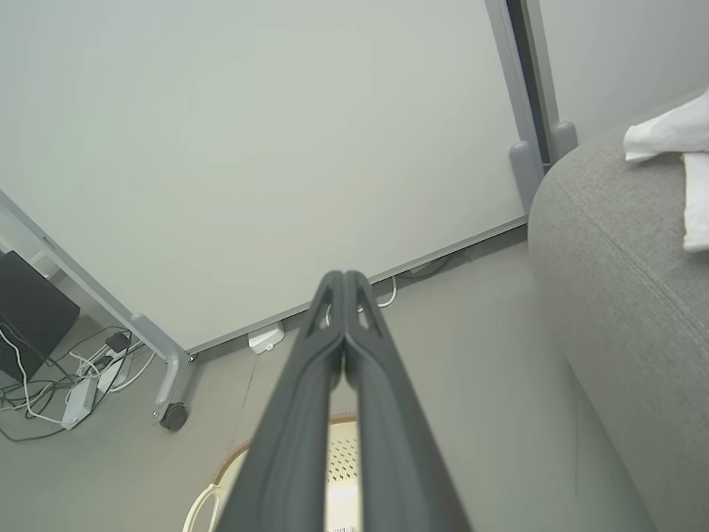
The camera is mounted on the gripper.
lens-to-pixel (631, 371) distance (inches) = 10.2
measured depth of pixel (158, 194) (inches) = 27.8
front-most of pixel (432, 142), pixel (58, 411) = pixel (432, 142)
pixel (577, 475) range from camera (inches) = 18.2
camera range gap pixel (549, 395) over pixel (670, 127) (inches) = 11.1
distance between pixel (158, 194) and pixel (631, 371) (inches) = 30.4
